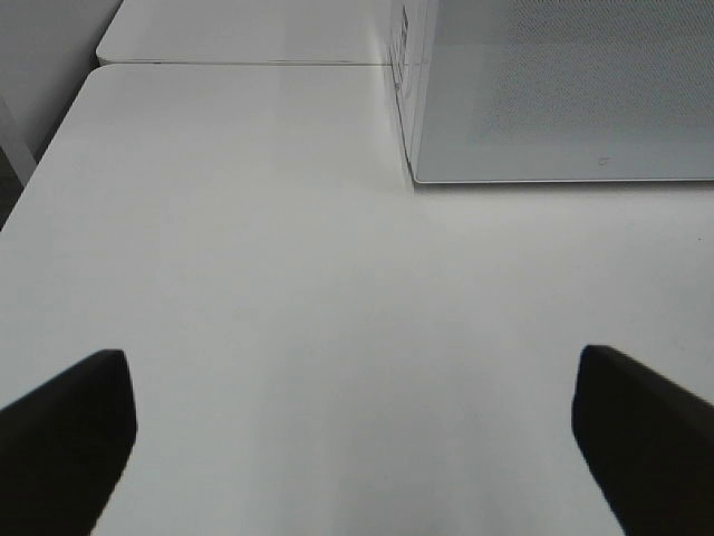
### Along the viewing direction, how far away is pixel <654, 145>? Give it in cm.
about 48.9 cm

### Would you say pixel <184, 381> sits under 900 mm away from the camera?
yes

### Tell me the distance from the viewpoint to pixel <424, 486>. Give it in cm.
about 33.7 cm

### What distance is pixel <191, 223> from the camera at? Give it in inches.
about 19.7 in

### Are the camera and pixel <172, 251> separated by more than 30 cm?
yes

